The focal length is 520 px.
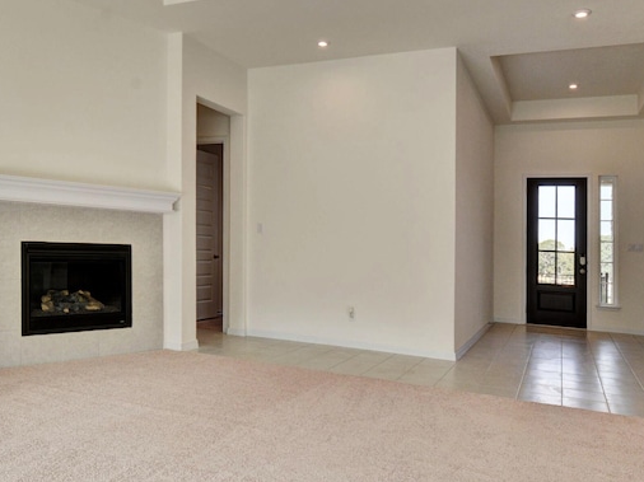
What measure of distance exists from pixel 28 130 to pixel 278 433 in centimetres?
311

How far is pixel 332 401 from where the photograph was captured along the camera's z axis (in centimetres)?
341

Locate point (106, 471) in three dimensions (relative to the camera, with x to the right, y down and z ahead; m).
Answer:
(-0.93, 1.00, 2.30)

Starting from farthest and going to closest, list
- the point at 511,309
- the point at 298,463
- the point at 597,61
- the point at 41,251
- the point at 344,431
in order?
1. the point at 511,309
2. the point at 597,61
3. the point at 41,251
4. the point at 344,431
5. the point at 298,463

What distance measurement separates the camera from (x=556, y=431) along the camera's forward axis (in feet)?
9.48

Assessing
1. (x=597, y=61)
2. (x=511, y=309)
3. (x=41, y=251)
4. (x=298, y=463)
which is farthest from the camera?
(x=511, y=309)

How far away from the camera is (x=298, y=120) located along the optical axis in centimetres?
566

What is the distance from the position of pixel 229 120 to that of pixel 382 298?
268cm

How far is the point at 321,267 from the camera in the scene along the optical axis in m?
5.53

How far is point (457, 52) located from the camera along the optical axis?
194 inches

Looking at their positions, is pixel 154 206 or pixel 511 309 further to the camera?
pixel 511 309

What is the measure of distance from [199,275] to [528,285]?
464 cm

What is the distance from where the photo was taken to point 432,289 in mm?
4994

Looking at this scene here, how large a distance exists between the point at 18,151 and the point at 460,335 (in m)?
4.18

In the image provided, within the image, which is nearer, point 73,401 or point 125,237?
point 73,401

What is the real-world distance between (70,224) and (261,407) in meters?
2.43

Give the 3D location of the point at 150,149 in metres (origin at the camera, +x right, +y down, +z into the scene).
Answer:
(-1.59, -0.85, 4.93)

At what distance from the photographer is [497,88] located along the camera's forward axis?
5860mm

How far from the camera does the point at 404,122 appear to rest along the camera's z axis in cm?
512

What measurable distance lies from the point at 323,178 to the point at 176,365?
2.39m

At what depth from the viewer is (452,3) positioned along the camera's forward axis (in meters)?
3.98

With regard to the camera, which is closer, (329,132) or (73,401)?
(73,401)

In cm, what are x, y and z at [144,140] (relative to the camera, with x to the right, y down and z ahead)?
(-163, -93, 488)
